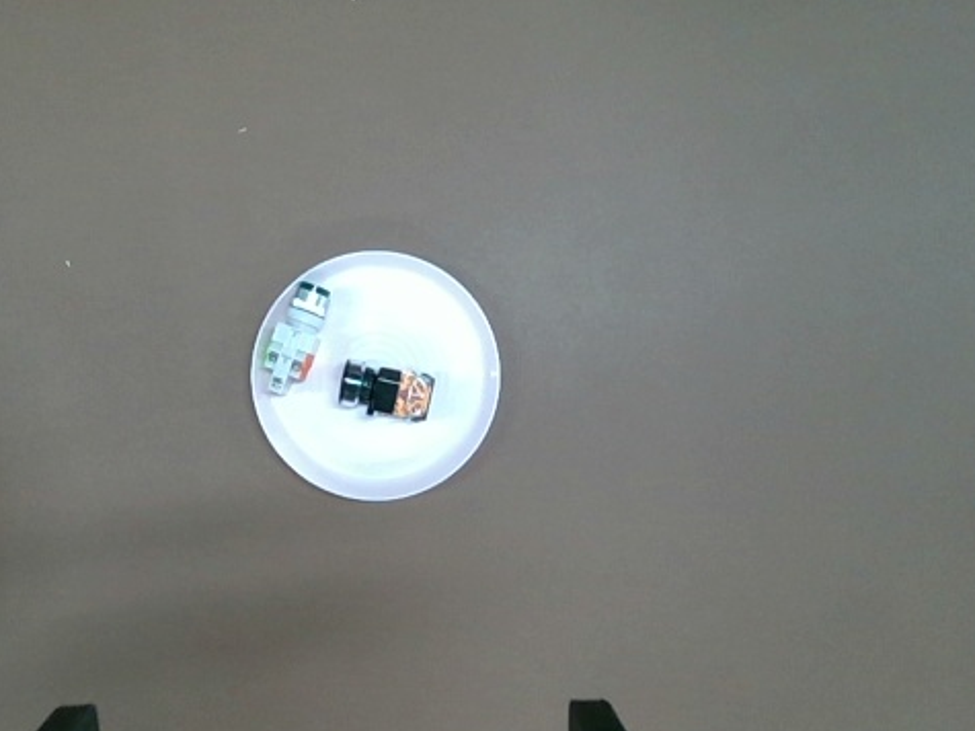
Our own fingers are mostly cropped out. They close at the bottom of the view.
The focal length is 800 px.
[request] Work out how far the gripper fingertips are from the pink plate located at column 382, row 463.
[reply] 44.7 centimeters
